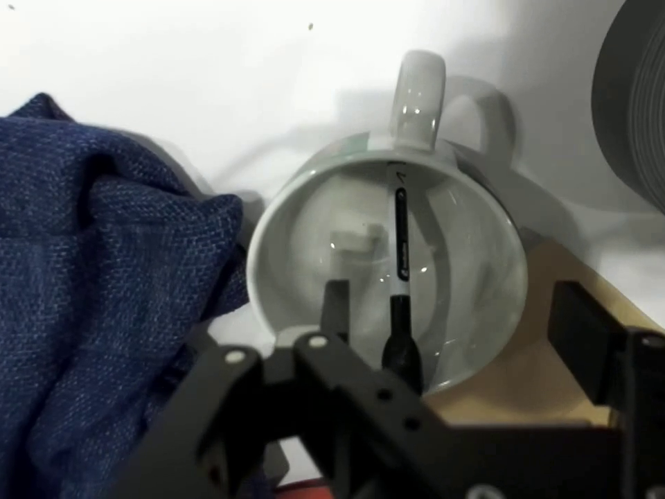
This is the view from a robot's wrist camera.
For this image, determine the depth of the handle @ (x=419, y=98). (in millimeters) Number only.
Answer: 203
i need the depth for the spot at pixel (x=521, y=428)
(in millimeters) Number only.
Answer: 94
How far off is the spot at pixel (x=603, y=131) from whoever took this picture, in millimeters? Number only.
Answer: 249
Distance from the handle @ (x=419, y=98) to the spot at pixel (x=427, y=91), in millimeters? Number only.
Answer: 4
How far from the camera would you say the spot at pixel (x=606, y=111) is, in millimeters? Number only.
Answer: 241
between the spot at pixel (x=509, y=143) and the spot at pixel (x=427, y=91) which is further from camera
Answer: spot at pixel (x=509, y=143)
